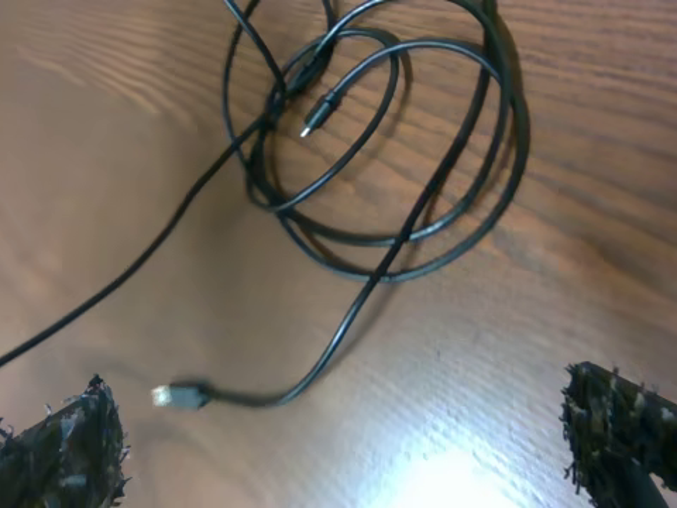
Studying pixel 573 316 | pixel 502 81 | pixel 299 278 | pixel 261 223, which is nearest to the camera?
pixel 573 316

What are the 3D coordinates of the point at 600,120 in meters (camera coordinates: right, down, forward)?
(0.110, -0.056, 0.193)

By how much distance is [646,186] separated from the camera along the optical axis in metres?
0.18

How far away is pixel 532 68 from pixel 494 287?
10.3 cm

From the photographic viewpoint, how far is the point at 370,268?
242mm

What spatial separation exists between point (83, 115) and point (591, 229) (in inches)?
18.85

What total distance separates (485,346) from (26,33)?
0.72 m

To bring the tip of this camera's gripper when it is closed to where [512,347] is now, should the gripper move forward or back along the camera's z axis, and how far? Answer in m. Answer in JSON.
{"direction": "forward", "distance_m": 0.102}

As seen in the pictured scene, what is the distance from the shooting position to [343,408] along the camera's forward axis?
0.24m

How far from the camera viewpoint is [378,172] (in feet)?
0.82

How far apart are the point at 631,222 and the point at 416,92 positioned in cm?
12.3

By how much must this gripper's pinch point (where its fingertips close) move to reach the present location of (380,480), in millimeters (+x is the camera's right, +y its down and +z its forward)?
(22, 74, 125)

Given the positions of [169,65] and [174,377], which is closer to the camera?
[174,377]

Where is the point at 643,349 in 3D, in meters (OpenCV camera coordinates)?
(0.113, 0.035, 0.171)

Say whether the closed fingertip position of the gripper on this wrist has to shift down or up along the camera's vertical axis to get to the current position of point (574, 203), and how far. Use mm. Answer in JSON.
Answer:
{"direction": "up", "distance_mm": 55}

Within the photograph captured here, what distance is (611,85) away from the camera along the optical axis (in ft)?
0.63

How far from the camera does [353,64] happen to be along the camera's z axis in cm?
27.3

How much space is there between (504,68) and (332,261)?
13.0 cm

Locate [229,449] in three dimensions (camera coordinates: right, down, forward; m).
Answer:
(-0.067, 0.119, 0.276)

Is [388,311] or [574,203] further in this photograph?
[388,311]

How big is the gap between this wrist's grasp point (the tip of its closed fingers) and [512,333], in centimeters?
12.8

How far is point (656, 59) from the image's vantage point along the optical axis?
0.18 meters

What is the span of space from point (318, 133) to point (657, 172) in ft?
0.57

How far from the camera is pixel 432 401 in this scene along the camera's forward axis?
0.696ft

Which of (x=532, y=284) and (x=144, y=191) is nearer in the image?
(x=532, y=284)

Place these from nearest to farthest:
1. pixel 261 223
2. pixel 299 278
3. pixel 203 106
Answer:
1. pixel 299 278
2. pixel 261 223
3. pixel 203 106

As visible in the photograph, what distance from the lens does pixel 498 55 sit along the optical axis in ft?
0.72
